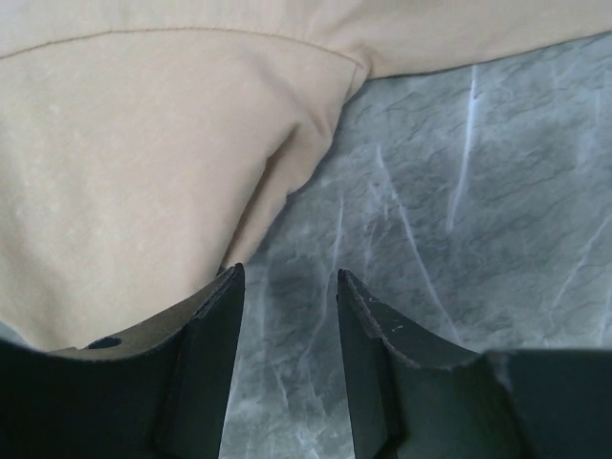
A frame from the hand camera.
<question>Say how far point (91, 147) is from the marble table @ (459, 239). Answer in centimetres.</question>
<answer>Roughly 16.7cm</answer>
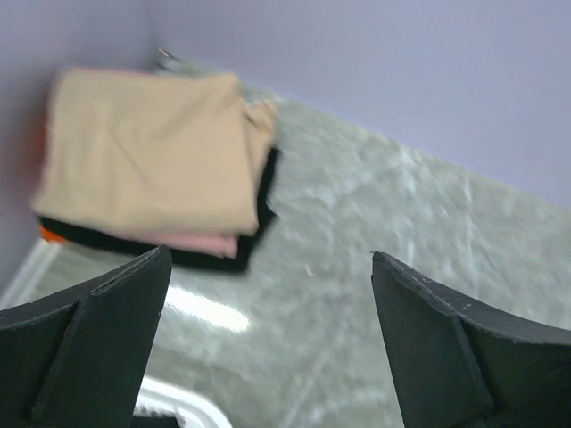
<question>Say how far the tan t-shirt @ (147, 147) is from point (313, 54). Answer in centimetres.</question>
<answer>Roughly 27.6cm</answer>
